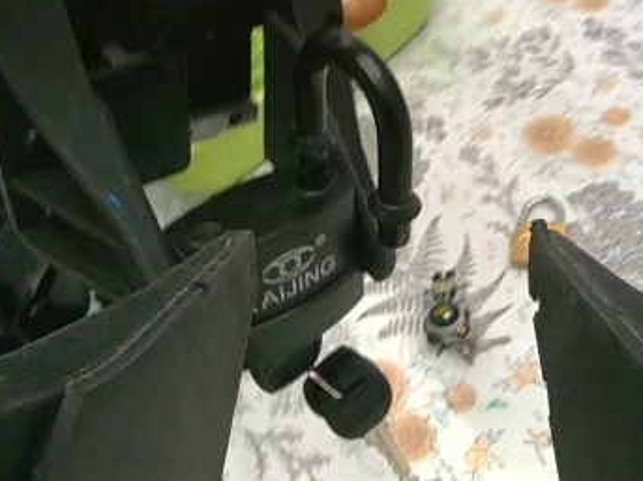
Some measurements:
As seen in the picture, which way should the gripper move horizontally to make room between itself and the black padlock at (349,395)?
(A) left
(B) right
(B) right
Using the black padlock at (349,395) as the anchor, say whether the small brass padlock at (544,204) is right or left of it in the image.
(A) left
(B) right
(B) right
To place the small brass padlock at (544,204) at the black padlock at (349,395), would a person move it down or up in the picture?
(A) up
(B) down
(B) down
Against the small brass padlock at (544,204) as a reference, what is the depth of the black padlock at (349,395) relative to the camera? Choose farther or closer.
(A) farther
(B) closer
(B) closer
